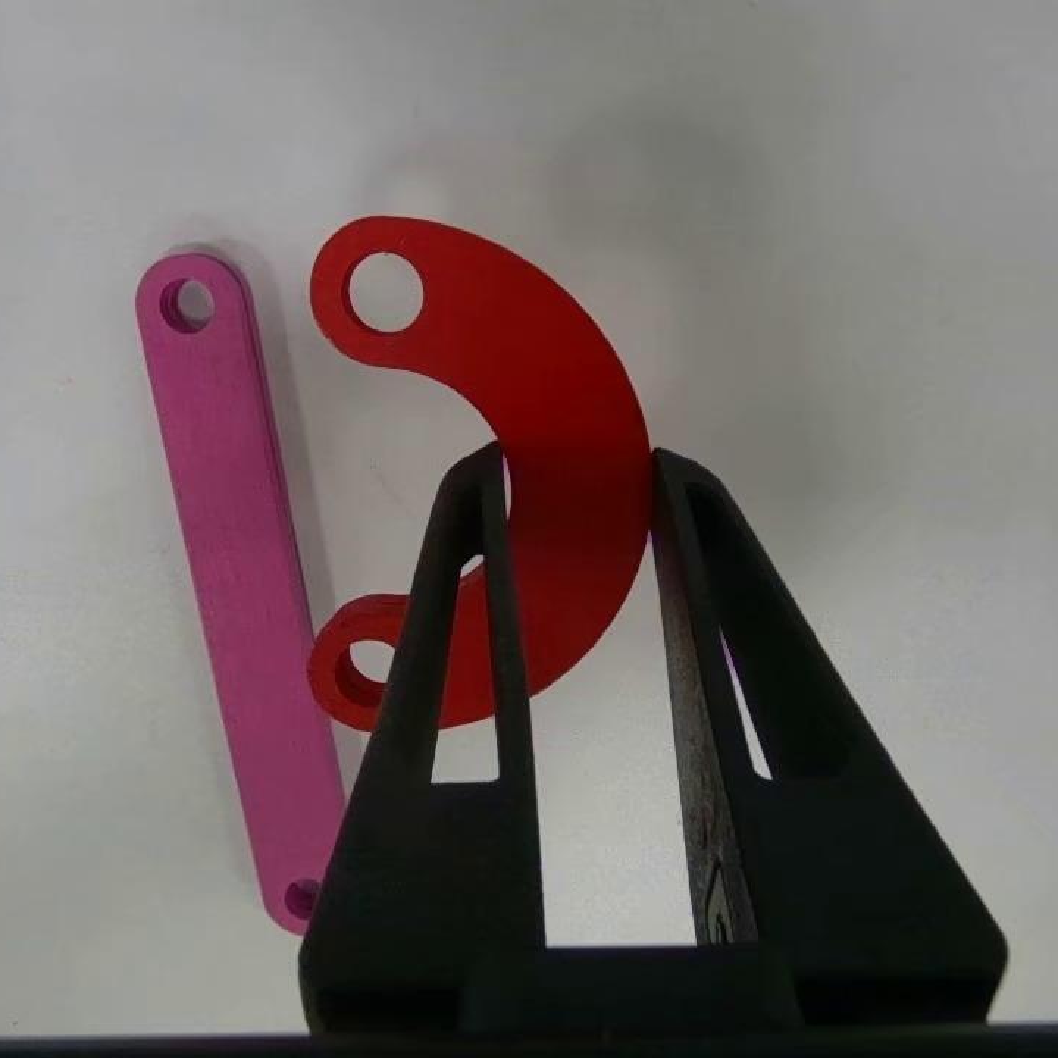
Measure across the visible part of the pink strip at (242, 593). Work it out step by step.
Real span ≈ 1.9 cm
Edge pixels: (199, 602), (301, 581)
Span in pixels = √((301 − 199)² + (602 − 581)²) = 104 px
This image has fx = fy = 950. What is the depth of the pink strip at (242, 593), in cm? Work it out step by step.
Depth = focal length × real span / span in pixels = 950 × 1.9 / 104 = 17.4 cm
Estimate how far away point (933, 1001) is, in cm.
6.5
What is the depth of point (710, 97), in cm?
15.6
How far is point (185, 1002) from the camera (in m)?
0.195
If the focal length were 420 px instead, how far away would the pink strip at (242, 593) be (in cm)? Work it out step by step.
Depth = focal length × real span / span in pixels = 420 × 1.9 / 104 = 7.7 cm
